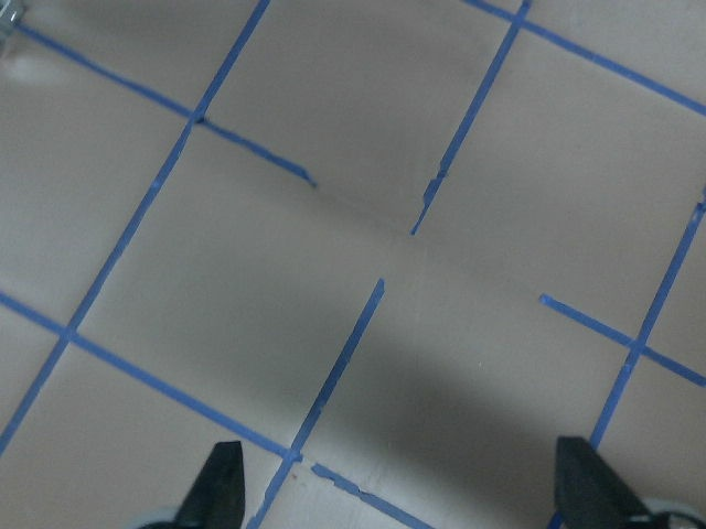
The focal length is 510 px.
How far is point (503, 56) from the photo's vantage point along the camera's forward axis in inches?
20.28

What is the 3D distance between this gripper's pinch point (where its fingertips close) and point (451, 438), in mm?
335

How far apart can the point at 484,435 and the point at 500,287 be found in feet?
0.455

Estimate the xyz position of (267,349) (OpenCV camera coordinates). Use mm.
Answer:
(-83, 78, 479)

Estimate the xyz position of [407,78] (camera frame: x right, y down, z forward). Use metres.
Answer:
(0.052, -0.188, 0.512)

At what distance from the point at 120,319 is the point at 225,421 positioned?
13.8 cm

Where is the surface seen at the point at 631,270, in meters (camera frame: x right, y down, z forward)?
(0.264, 0.004, 0.490)

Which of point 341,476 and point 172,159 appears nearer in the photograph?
point 341,476

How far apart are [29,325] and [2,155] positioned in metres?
0.171

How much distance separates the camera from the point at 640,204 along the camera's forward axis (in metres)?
0.498

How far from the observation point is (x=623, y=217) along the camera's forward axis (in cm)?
49.6

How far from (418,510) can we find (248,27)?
0.497 metres

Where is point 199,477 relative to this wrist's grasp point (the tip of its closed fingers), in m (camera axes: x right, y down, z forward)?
(-0.051, -0.006, -0.036)

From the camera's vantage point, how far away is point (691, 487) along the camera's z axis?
0.468 metres

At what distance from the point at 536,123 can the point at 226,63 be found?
1.035 feet

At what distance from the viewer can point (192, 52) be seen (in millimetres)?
516

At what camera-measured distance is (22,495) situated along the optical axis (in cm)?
46.4

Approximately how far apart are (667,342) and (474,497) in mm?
233

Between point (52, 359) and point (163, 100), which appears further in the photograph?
point (163, 100)

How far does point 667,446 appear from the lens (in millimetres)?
471

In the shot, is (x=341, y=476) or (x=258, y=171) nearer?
(x=341, y=476)

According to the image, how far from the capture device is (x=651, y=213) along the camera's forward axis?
497 mm

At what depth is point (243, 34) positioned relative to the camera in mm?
518

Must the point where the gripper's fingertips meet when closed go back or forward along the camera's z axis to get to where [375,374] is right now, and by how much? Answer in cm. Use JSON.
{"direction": "forward", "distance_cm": 31.7}

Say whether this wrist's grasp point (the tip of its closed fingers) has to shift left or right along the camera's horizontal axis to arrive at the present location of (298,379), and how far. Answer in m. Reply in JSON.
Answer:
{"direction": "left", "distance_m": 0.066}
